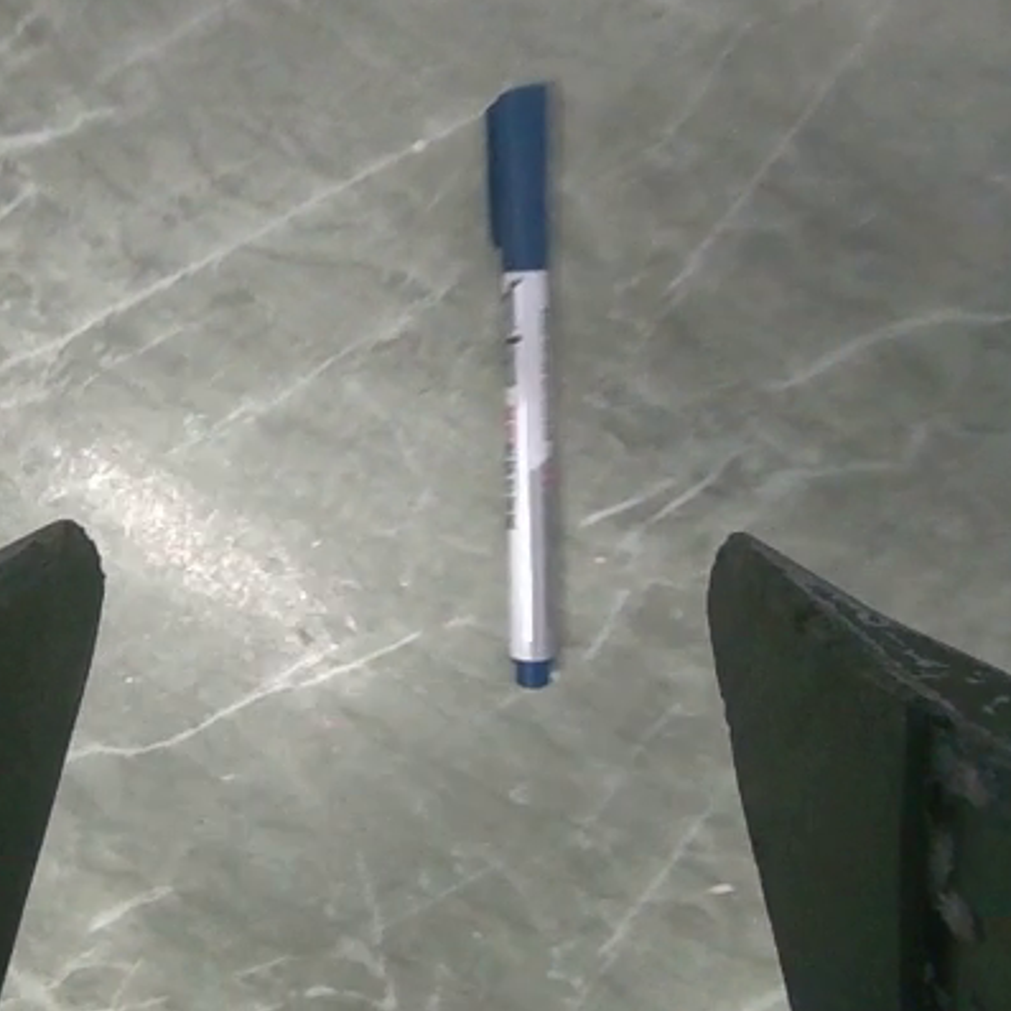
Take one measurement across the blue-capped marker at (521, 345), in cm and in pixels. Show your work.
True size ≈ 14.2 cm
Opposite edges: (517, 88), (528, 686)
Size in pixels = sqrt((528 - 517)^2 + (686 - 88)^2) = 598 px
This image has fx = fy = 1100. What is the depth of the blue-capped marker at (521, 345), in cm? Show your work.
Distance from the camera = focal length * true size / size in pixels = 1100 * 14.2 / 598 = 26.1 cm
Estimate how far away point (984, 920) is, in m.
0.071
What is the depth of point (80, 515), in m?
0.282
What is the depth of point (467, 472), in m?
0.270
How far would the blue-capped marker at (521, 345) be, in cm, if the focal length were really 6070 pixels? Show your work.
Distance from the camera = focal length * true size / size in pixels = 6070 * 14.2 / 598 = 144.1 cm
